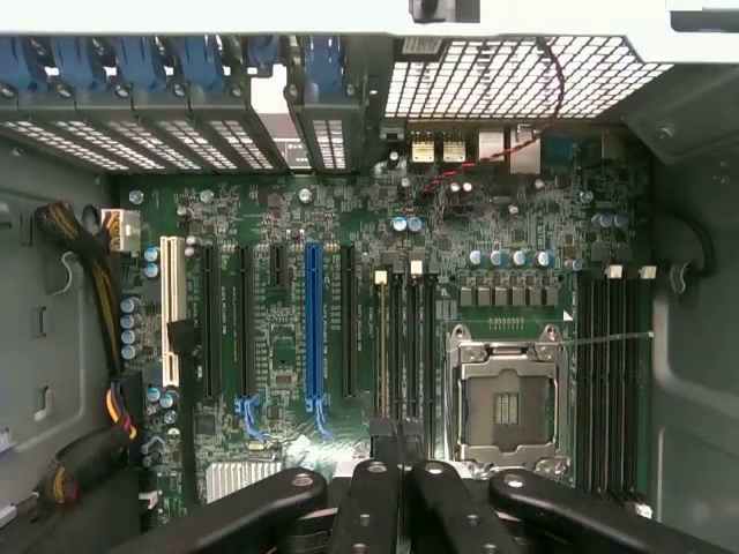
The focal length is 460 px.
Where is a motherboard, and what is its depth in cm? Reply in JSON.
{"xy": [476, 308], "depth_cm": 27.7}
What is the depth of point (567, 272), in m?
0.278
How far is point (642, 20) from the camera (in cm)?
13.6
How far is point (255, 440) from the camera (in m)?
0.275
